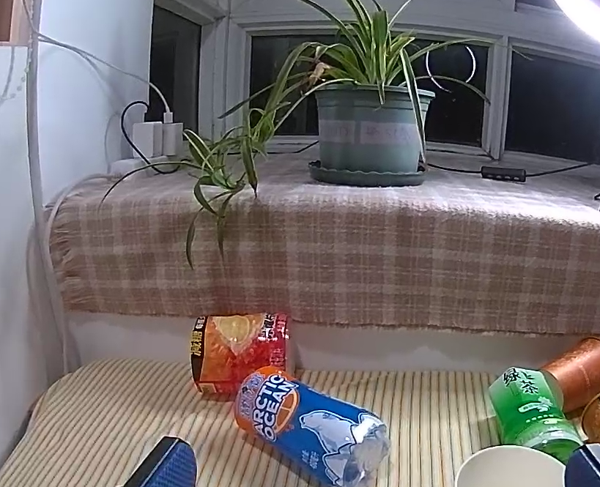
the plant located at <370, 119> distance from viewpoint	52 cm.
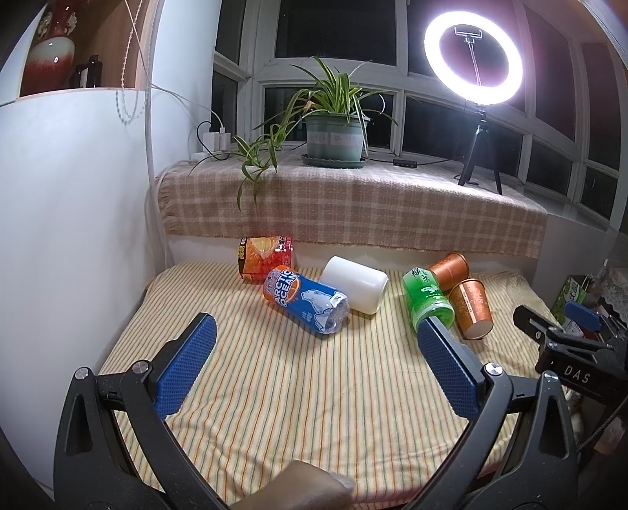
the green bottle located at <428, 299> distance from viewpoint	33 cm.
